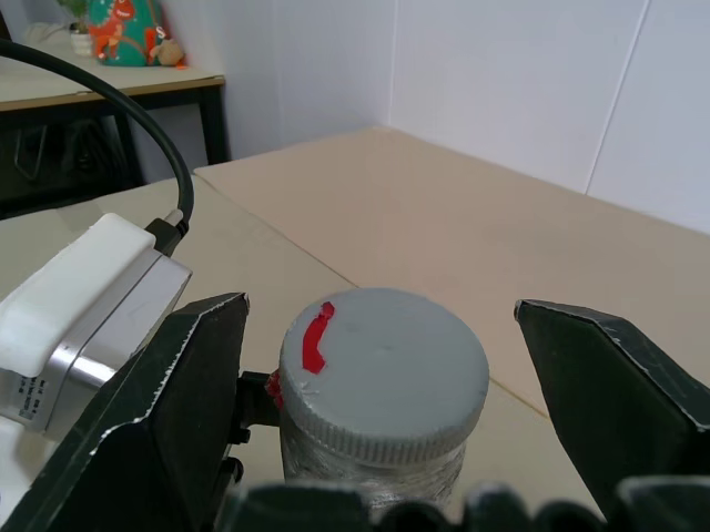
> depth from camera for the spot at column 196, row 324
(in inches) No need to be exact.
3 inches
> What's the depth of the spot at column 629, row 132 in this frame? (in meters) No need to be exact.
0.55 meters
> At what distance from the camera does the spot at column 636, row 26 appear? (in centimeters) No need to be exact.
51 centimeters
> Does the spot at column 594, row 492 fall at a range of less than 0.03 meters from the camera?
No
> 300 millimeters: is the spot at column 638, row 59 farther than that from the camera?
Yes
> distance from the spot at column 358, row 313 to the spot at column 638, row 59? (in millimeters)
609 millimeters
